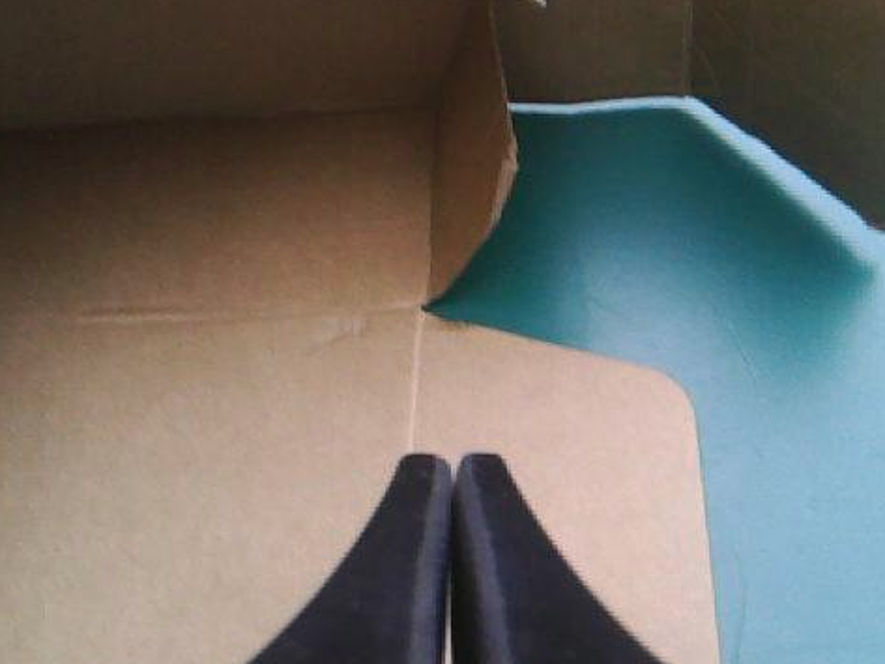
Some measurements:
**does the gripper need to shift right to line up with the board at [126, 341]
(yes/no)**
No.

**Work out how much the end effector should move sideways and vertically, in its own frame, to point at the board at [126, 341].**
Left 0.123 meters, down 0.077 meters.

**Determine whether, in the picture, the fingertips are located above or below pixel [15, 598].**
Above.

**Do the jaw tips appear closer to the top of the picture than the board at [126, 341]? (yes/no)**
No.

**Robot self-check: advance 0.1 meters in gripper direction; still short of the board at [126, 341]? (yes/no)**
Yes.

